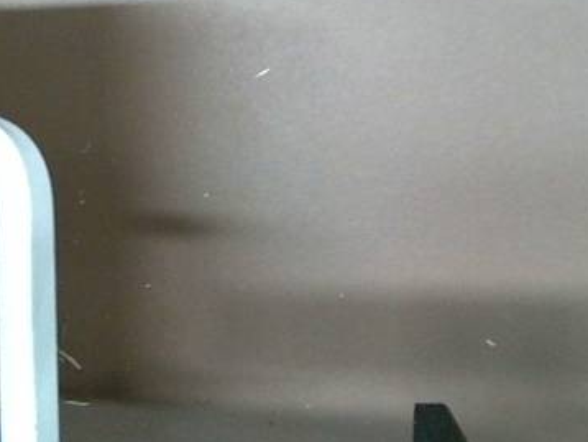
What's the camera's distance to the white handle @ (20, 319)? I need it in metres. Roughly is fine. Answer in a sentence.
The white handle @ (20, 319) lies at roughly 0.12 m from the camera.
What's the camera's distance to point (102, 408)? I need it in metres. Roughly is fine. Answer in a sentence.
Point (102, 408) lies at roughly 0.28 m from the camera.
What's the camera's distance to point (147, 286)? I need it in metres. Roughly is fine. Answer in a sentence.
Point (147, 286) lies at roughly 0.27 m from the camera.
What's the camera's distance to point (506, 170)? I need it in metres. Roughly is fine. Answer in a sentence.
Point (506, 170) lies at roughly 0.26 m from the camera.
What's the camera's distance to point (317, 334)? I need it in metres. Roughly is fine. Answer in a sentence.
Point (317, 334) lies at roughly 0.27 m from the camera.
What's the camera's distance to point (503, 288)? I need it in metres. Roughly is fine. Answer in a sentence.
Point (503, 288) lies at roughly 0.26 m from the camera.
